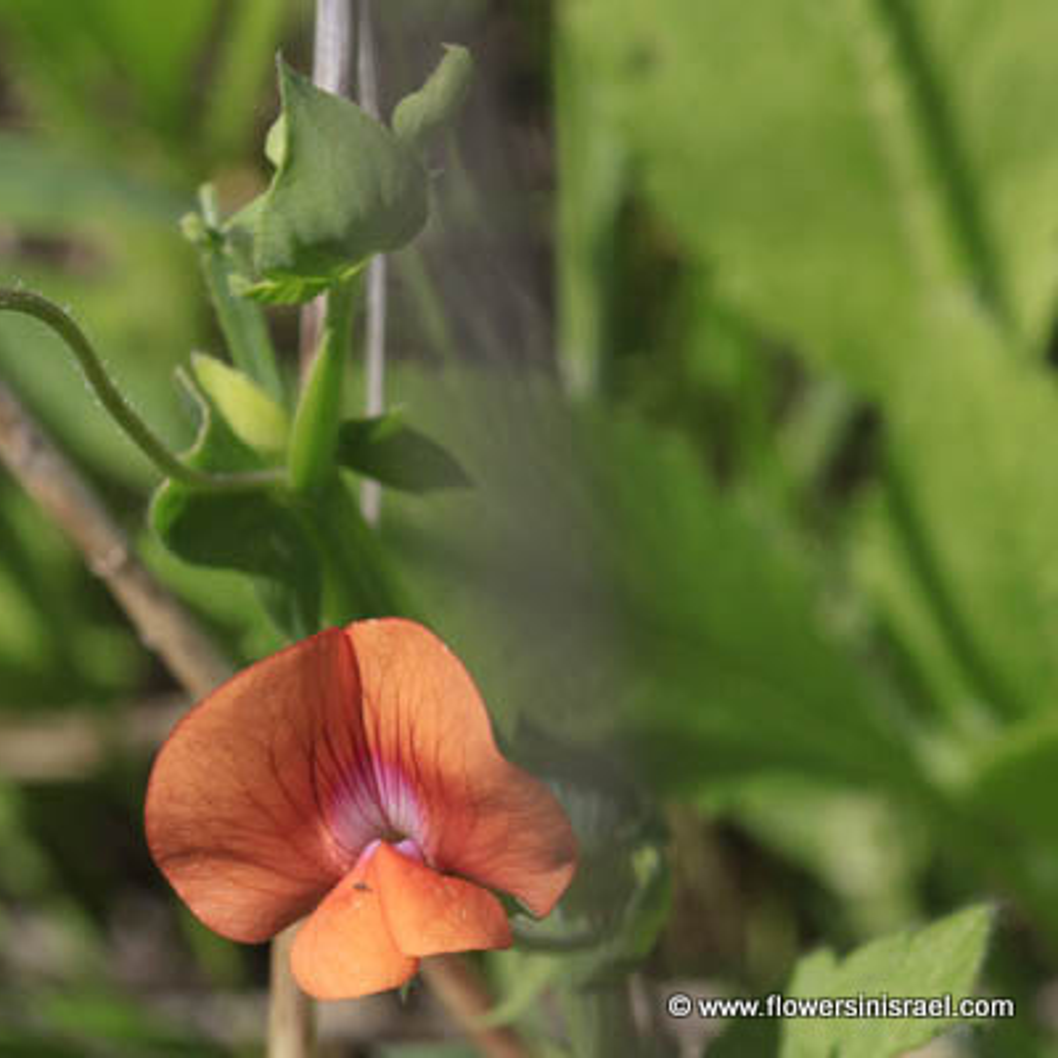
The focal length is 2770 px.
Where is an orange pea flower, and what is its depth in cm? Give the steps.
Pixel: (355, 810)
Edges: (154, 763), (572, 858)
Span in pixels = √((572 − 154)² + (858 − 763)²) = 429 px
Real span ≈ 1.7 cm
Depth = focal length × real span / span in pixels = 2770 × 1.7 / 429 = 11.0 cm
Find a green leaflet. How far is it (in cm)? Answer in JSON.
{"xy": [331, 194], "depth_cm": 10.8}
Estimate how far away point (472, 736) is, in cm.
10.9
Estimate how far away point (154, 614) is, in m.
0.145
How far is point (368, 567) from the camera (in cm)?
12.4
